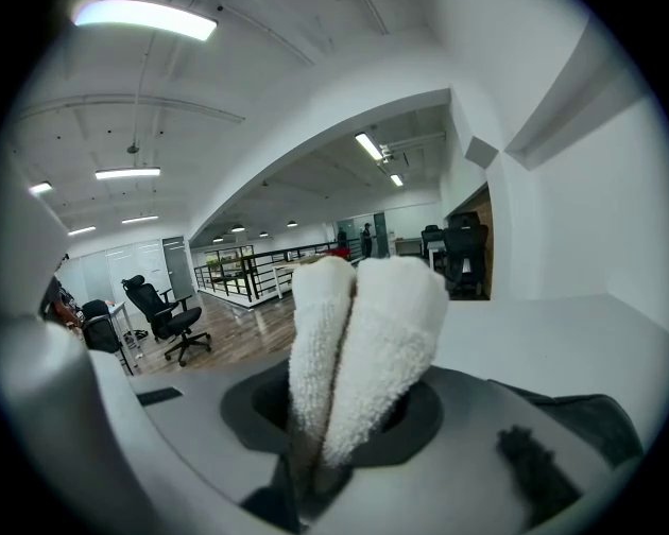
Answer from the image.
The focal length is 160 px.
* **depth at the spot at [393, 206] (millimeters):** 5242
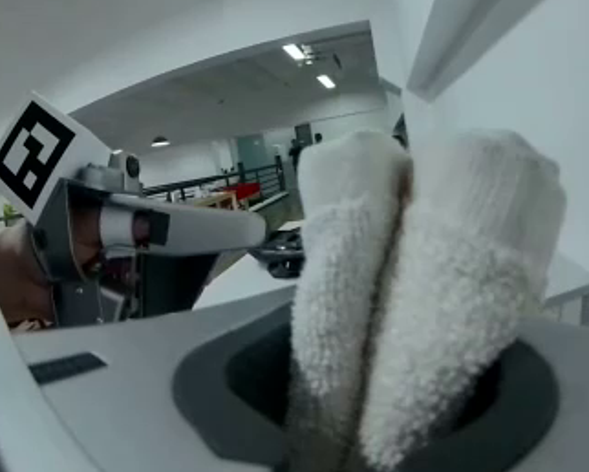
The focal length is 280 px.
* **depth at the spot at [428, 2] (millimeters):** 550
